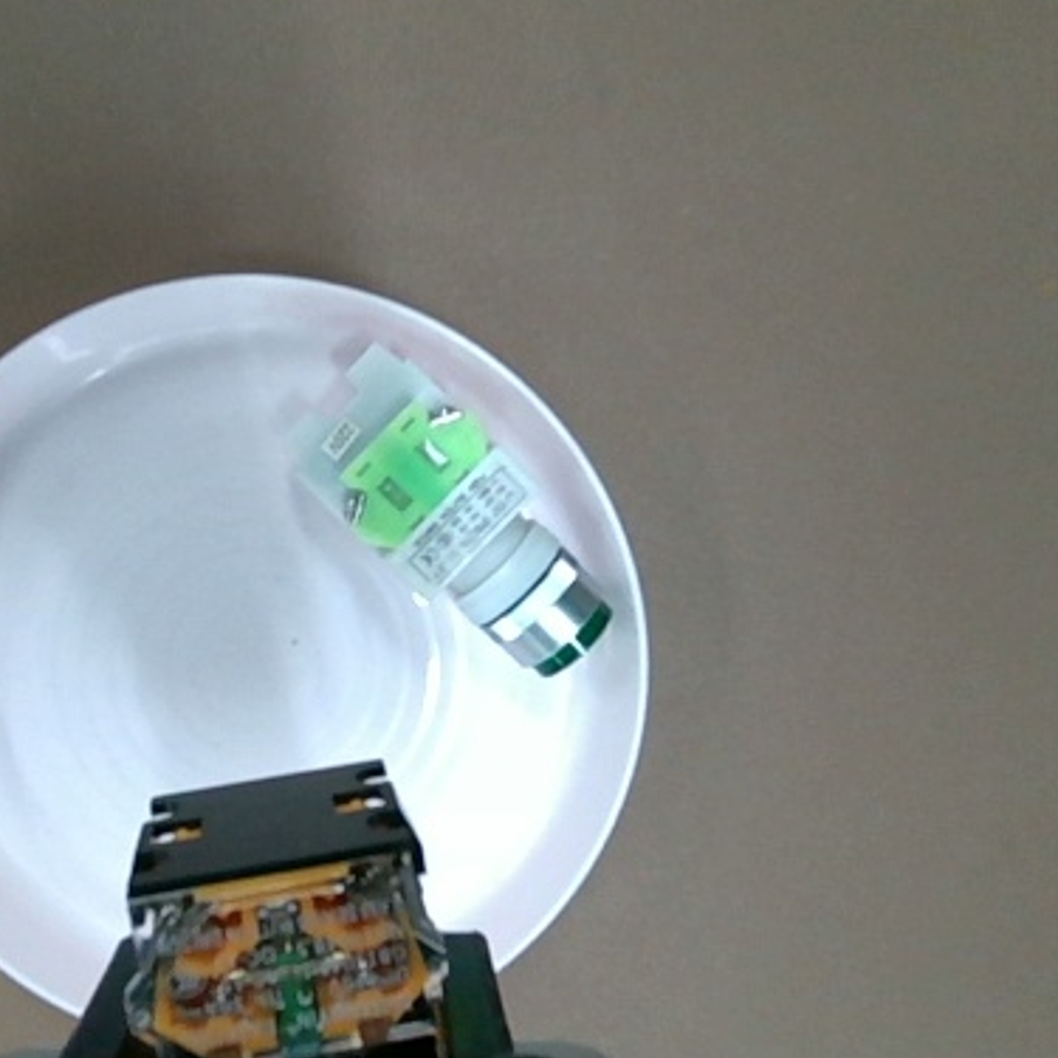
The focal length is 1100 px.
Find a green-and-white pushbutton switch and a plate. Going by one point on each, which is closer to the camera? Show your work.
Green-and-white pushbutton switch: at (407, 464), depth ≈ 23.8 cm
Plate: at (114, 616), depth ≈ 26.6 cm
Comparison: 23.8 < 26.6
Closer to the camera: green-and-white pushbutton switch
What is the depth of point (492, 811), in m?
0.274
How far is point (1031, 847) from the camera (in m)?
0.288
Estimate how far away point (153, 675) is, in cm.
26.8
